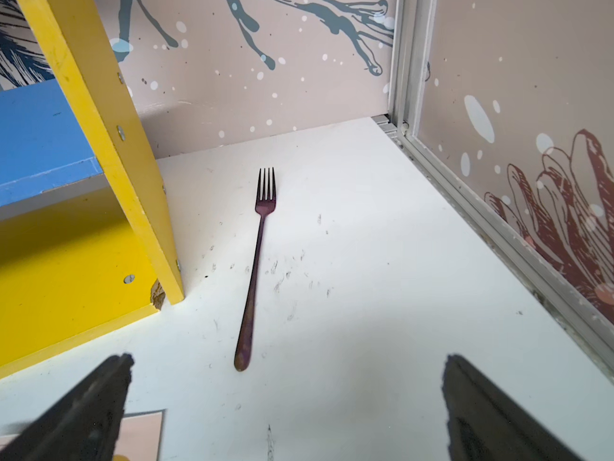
**side-to-side offset of the dark fork from fingertips
Roughly is fine.**
Left 1 inch

**After a 10 inches push forward along its pointing axis, is the end effector still shy of the dark fork? True or false?**
False

